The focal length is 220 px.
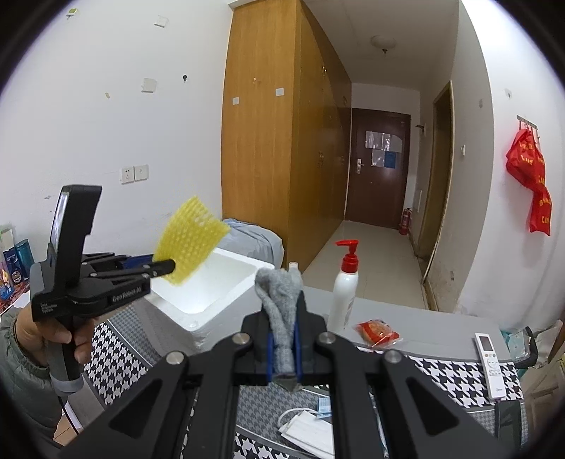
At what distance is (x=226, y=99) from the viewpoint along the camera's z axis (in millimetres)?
1379

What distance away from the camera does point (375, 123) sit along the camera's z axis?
10.032 ft

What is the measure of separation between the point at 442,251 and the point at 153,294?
202.5 centimetres

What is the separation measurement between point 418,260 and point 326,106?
2.122m

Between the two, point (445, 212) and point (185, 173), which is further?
point (445, 212)

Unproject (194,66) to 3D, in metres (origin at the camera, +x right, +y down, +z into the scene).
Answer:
(-0.609, -1.192, 1.031)

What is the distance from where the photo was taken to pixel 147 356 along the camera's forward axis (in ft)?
0.997

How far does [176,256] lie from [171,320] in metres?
0.075

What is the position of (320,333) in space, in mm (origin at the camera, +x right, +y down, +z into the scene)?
(15, 38, 81)

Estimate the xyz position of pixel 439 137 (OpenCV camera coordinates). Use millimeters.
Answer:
(1855, -1224, 1851)

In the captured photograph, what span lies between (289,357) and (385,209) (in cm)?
388.7

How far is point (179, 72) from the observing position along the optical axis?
959 millimetres

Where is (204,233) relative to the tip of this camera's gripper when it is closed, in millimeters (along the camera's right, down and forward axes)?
(-91, -44, 109)

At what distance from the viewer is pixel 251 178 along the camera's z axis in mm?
1524

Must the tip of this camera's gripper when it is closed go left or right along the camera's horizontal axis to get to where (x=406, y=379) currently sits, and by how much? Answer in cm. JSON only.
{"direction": "right", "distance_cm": 4.1}

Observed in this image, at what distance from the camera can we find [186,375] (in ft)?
0.198

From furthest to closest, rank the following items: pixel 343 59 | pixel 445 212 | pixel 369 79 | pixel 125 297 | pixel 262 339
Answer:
pixel 369 79 → pixel 343 59 → pixel 445 212 → pixel 125 297 → pixel 262 339

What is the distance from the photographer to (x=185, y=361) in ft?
0.207

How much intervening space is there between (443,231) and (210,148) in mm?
2086

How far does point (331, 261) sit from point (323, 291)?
185.5 cm

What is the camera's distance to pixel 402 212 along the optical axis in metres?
3.348

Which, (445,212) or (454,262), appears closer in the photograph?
(454,262)

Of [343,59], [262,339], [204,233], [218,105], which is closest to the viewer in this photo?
[262,339]

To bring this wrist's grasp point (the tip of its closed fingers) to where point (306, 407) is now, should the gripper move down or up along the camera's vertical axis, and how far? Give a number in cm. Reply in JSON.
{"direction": "down", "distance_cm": 21.2}

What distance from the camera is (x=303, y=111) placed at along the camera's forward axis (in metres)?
1.371

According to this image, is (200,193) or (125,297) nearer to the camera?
(125,297)

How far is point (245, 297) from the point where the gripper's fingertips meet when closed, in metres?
0.153
